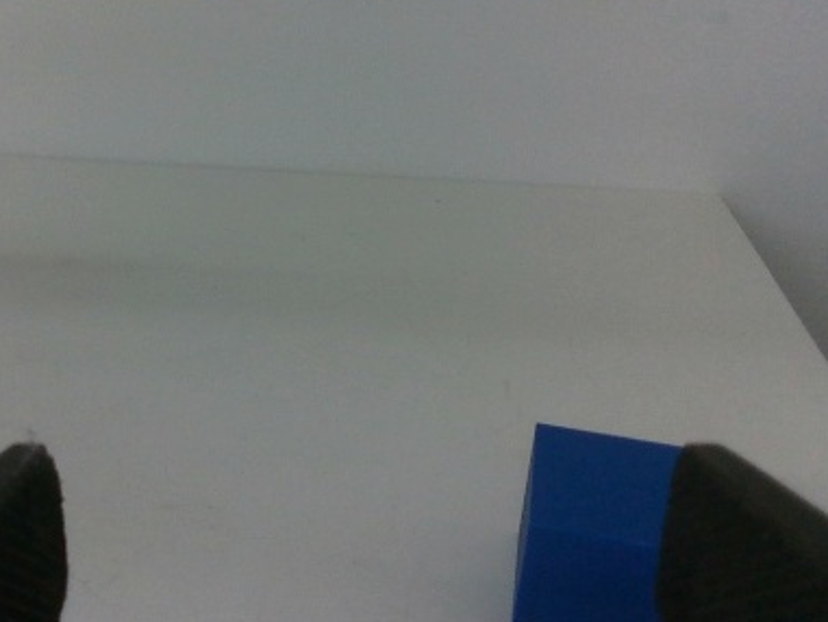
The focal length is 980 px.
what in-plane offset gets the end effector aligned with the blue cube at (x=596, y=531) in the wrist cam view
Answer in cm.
The offset is 7.5 centimetres right and 9.6 centimetres down.
